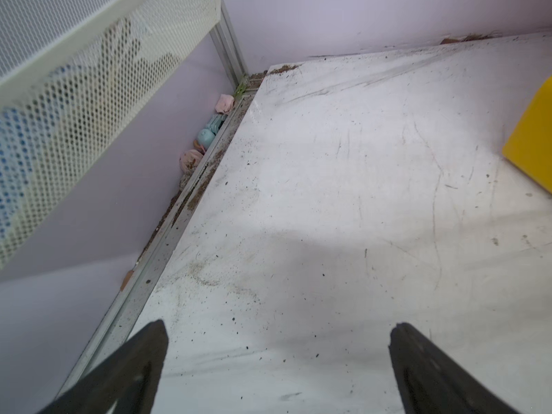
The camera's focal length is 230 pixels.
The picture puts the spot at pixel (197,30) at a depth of 0.21 m.
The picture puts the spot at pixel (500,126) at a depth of 0.23 m.
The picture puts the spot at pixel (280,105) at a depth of 0.36 m.
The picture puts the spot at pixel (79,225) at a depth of 0.27 m.
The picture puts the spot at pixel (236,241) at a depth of 0.25 m.
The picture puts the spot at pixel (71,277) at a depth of 0.27 m.
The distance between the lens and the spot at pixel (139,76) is 0.17 m.
